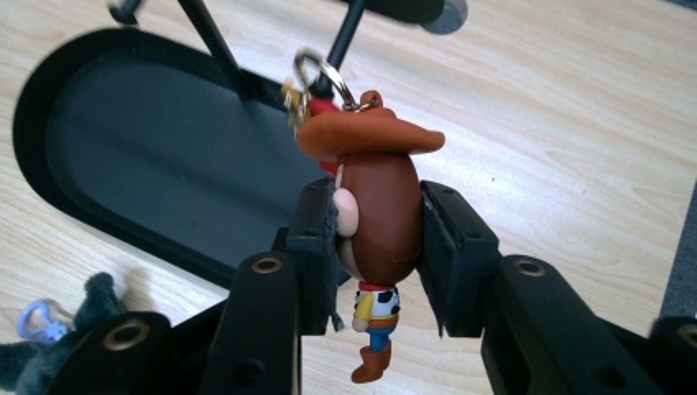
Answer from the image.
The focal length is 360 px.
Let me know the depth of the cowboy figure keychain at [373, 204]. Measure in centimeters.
The cowboy figure keychain at [373, 204] sits about 8.9 centimeters away.

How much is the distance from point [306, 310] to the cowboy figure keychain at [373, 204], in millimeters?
Around 30 millimeters.

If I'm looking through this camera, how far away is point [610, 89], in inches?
The depth is 12.0 inches.

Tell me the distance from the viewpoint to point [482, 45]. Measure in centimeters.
About 31.1 centimeters.

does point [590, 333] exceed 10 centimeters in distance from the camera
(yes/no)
no

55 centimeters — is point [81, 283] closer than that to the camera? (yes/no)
yes

